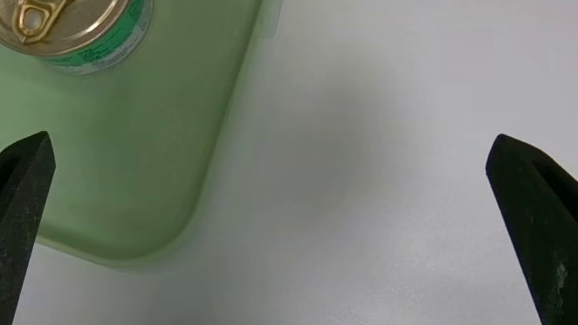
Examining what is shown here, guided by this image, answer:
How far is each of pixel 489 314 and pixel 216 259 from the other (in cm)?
10.8

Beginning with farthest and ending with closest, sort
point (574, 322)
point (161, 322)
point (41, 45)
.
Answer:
1. point (161, 322)
2. point (41, 45)
3. point (574, 322)

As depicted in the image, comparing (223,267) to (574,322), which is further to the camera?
(223,267)

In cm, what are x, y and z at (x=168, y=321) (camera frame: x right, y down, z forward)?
(-5.0, 6.5, 22.6)

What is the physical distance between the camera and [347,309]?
228 millimetres

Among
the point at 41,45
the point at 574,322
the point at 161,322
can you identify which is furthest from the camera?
the point at 161,322

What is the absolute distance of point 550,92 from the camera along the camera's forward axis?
23.9 cm

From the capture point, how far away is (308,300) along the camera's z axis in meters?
0.228

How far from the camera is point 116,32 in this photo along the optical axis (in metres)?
0.211

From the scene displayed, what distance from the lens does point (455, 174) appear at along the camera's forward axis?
0.234m

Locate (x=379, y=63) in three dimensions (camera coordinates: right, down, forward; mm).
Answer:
(36, -40, 239)

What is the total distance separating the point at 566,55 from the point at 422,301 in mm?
114

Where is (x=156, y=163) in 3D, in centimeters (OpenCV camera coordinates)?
(-5.5, 0.1, 23.1)

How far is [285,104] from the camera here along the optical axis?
23.6 cm

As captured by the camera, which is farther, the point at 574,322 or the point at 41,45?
the point at 41,45

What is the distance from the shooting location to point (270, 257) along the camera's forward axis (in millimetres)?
229

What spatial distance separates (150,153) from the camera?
0.232 metres

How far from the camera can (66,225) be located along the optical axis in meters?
0.228

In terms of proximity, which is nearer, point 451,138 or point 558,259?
point 558,259

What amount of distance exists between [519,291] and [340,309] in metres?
0.069

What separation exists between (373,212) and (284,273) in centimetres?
4.3

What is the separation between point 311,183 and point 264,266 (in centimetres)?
3.8

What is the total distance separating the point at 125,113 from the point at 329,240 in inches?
3.93
